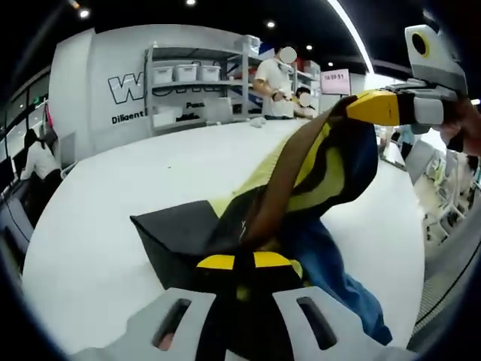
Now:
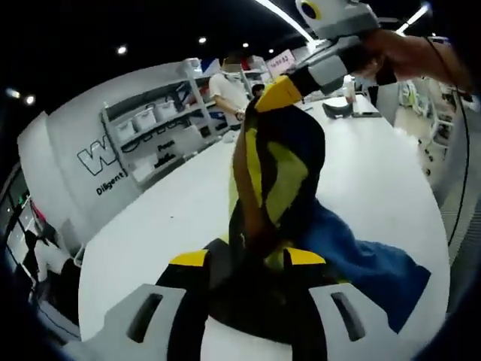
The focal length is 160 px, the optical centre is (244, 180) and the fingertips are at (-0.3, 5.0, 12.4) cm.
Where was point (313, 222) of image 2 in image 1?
[305, 233]
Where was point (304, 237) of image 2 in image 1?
[294, 244]
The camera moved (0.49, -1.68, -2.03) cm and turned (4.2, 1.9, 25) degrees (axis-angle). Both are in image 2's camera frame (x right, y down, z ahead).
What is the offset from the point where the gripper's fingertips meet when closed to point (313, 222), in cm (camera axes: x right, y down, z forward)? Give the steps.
Match in image 1: (305, 233)
Lens distortion: too large to triangulate
Depth by eye: about 17.3 cm
Right of the camera: about 8.3 cm
Down from the camera: about 5.1 cm
From the fingertips = (right, down, depth) - fingertips = (8.3, 5.1, 17.3) - (-0.3, 5.0, 12.4) = (8.6, 0.1, 4.9) cm
Is that point where the fingertips would close? no
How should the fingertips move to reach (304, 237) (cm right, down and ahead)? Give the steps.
Match in image 1: (294, 244)
Lens distortion: too large to triangulate
Depth by eye: about 16.1 cm
Right of the camera: about 6.8 cm
Down from the camera: about 6.3 cm
From the fingertips = (right, down, depth) - fingertips = (6.8, 6.3, 16.1) - (-0.3, 5.0, 12.4) = (7.1, 1.3, 3.7) cm
Is that point where the fingertips would close? no
